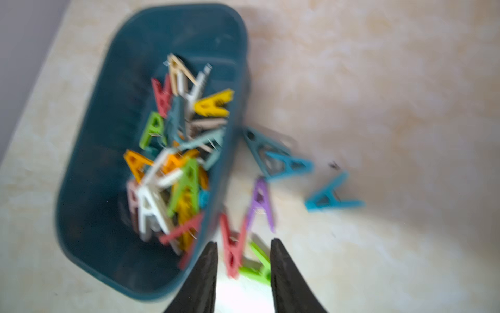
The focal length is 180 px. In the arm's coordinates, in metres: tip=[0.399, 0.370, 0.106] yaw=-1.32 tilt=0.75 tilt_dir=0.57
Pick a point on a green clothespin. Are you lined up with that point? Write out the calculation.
Green clothespin: at (261, 275)
Spot straight below the gripper: (270, 229)
Gap right in the image ≈ -0.009 m
Gap up in the image ≈ -0.038 m
Image right, in the arm's axes = (cos(yaw), sin(yaw)) = (cos(-1.32), sin(-1.32)) = (0.248, -0.969)
Image up, in the arm's axes = (-sin(yaw), cos(yaw)) = (0.969, 0.248)
Move = gap right × image right + gap up × image up = -0.009 × (0.248, -0.969) + (-0.038) × (0.969, 0.248) = (-0.039, -0.001) m
Goal = tip + move = (0.399, 0.370) + (-0.039, -0.001) = (0.360, 0.369) m
Distance to move = √((-0.039)² + (-0.001)²) = 0.039 m
Lined up (within 0.02 m)? 0.039 ≥ 0.02, so no
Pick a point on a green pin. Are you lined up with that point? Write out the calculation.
Green pin: at (188, 181)
Spot straight below the gripper: (270, 229)
Gap right in the image ≈ -0.079 m
Gap up in the image ≈ 0.043 m
Image right, in the arm's axes = (cos(yaw), sin(yaw)) = (cos(-1.32), sin(-1.32)) = (0.248, -0.969)
Image up, in the arm's axes = (-sin(yaw), cos(yaw)) = (0.969, 0.248)
Move = gap right × image right + gap up × image up = -0.079 × (0.248, -0.969) + 0.043 × (0.969, 0.248) = (0.022, 0.087) m
Goal = tip + move = (0.399, 0.370) + (0.022, 0.087) = (0.421, 0.457) m
Distance to move = √(0.022² + 0.087²) = 0.090 m
Lined up (within 0.02 m)? 0.090 ≥ 0.02, so no
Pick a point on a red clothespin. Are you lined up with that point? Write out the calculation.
Red clothespin: at (233, 247)
Spot straight below the gripper: (270, 229)
Gap right in the image ≈ -0.036 m
Gap up in the image ≈ -0.016 m
Image right, in the arm's axes = (cos(yaw), sin(yaw)) = (cos(-1.32), sin(-1.32)) = (0.248, -0.969)
Image up, in the arm's axes = (-sin(yaw), cos(yaw)) = (0.969, 0.248)
Move = gap right × image right + gap up × image up = -0.036 × (0.248, -0.969) + (-0.016) × (0.969, 0.248) = (-0.024, 0.031) m
Goal = tip + move = (0.399, 0.370) + (-0.024, 0.031) = (0.375, 0.401) m
Distance to move = √((-0.024)² + 0.031²) = 0.039 m
Lined up (within 0.02 m)? 0.039 ≥ 0.02, so no
